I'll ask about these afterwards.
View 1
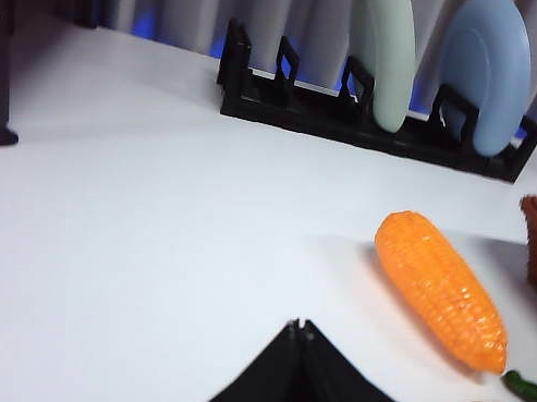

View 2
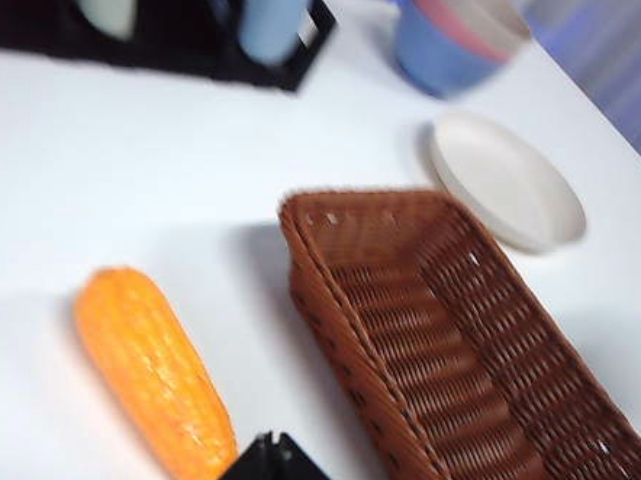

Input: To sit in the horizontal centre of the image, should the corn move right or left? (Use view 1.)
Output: left
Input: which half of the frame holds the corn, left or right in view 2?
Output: left
